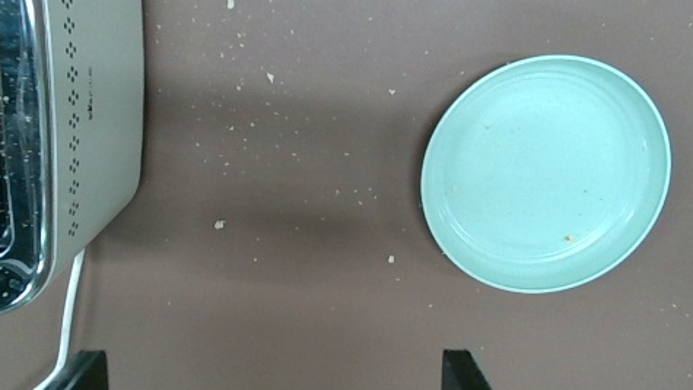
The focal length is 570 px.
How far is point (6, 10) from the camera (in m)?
0.27
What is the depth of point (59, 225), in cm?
31.0
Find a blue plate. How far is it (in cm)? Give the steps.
Pixel: (546, 174)
Endpoints: (422, 173), (668, 173)
Span in the image = 668 - 422 = 246 px
Real span ≈ 19.7 cm
Depth = focal length * real span / span in the image = 570 * 19.7 / 246 = 45.6 cm
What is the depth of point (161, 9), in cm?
44.2
